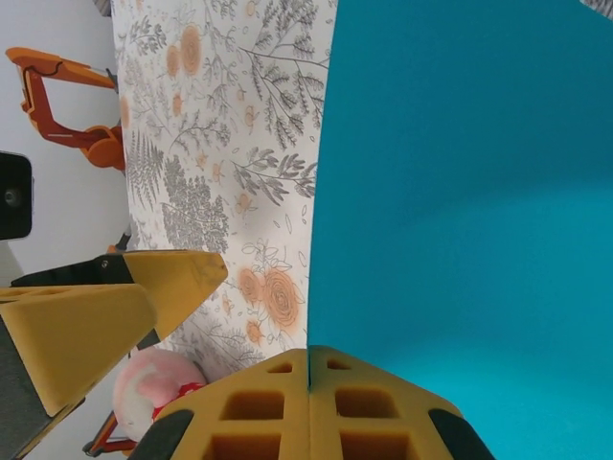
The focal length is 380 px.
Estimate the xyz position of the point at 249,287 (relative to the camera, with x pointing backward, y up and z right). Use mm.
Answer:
(-302, -46, -46)

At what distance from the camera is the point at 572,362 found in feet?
0.428

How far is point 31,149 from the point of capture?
1.658 feet

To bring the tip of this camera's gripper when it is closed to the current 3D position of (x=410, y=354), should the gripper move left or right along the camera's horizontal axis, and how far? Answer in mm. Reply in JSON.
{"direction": "right", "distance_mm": 40}

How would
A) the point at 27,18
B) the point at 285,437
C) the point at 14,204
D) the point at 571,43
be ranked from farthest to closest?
the point at 27,18 → the point at 14,204 → the point at 571,43 → the point at 285,437

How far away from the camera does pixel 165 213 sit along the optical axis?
42.6 centimetres

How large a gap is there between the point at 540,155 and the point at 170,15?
1.123ft

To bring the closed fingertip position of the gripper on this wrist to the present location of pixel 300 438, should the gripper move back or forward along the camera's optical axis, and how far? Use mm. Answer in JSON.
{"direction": "back", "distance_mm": 37}

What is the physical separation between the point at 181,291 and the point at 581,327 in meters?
0.201

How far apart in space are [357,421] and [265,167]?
0.214 meters

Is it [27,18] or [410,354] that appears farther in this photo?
[27,18]

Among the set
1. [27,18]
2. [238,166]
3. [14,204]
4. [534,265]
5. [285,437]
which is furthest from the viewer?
[27,18]

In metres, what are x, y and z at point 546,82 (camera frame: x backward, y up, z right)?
(-0.116, 0.046, 0.074)

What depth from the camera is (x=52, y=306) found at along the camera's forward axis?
0.111 metres

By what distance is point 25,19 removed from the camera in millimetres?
471

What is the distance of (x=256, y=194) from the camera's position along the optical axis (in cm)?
27.3

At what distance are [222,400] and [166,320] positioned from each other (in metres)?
0.185

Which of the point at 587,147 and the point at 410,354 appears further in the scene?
the point at 410,354

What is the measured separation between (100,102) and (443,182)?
568mm

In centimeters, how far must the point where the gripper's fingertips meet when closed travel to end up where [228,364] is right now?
28.9

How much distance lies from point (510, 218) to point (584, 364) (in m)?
0.055

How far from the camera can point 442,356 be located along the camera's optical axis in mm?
151

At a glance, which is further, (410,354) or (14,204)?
(14,204)

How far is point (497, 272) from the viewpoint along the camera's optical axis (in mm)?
139

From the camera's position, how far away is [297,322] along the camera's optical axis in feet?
0.845

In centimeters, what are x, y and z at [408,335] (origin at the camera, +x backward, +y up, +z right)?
(-14.5, -4.1, 3.9)

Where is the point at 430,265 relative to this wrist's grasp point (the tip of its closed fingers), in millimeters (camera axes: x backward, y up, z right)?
(-45, 21, 45)
